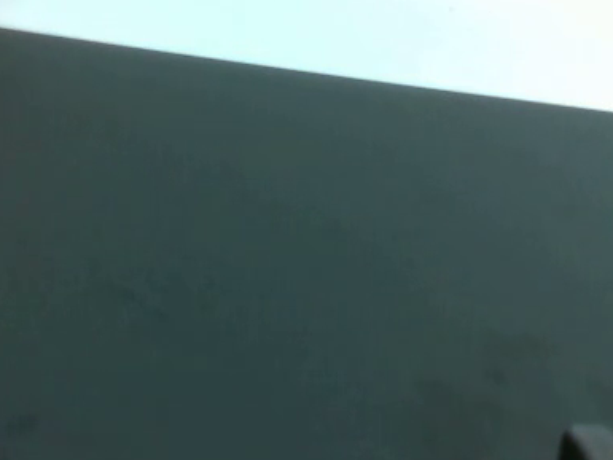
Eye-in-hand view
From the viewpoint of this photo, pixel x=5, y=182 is 0.46 m away.
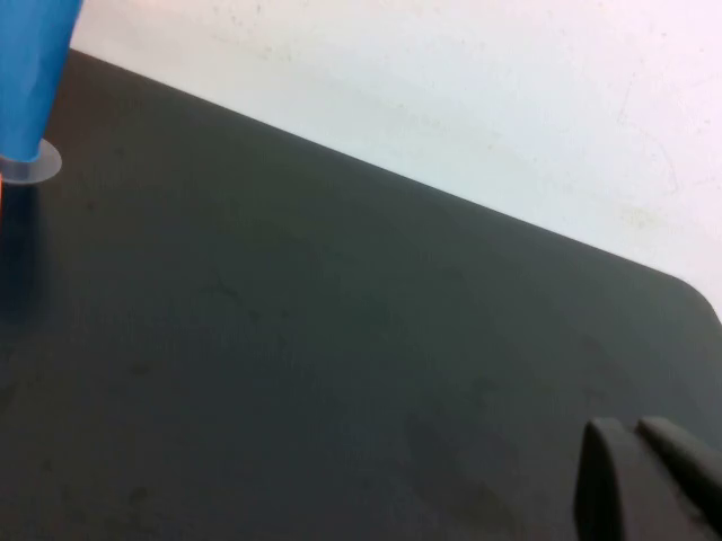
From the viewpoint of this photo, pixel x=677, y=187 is 0.61 m away.
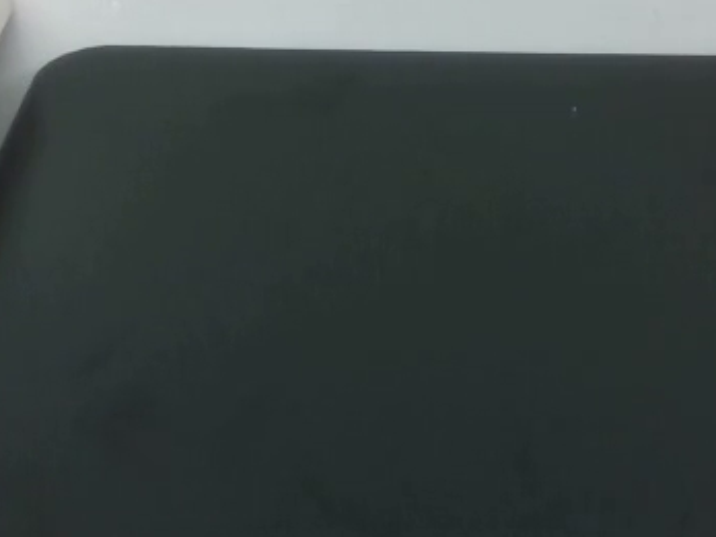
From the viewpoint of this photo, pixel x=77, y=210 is 0.47 m away.
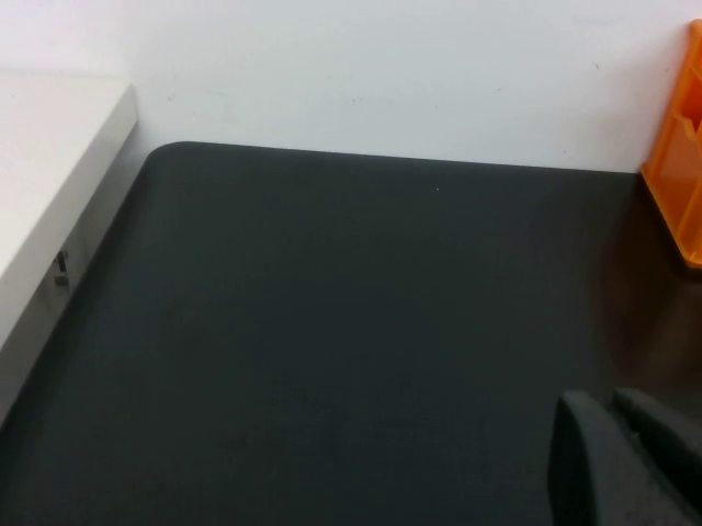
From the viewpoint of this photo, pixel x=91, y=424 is 0.33 m away.
